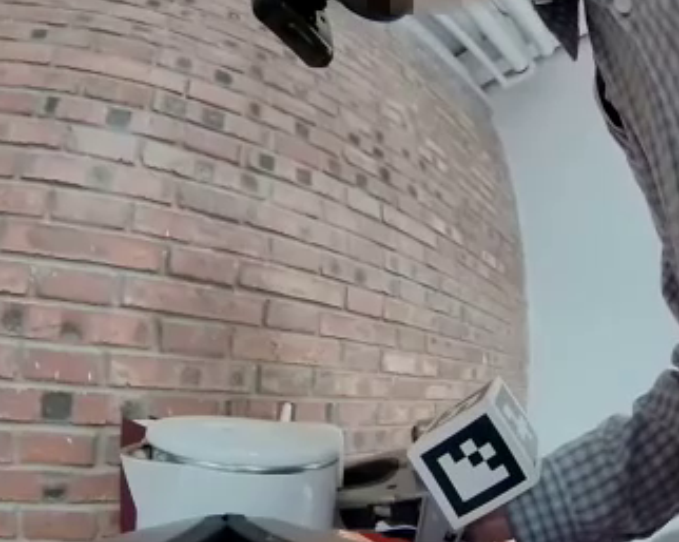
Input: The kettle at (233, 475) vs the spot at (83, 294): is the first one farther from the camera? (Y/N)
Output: N
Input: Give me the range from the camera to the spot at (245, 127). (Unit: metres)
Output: approx. 0.615 m
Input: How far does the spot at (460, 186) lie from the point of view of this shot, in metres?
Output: approx. 1.214 m
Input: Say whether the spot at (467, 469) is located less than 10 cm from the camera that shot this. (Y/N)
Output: N
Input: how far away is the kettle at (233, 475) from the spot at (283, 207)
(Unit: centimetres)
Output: approx. 54.5 cm
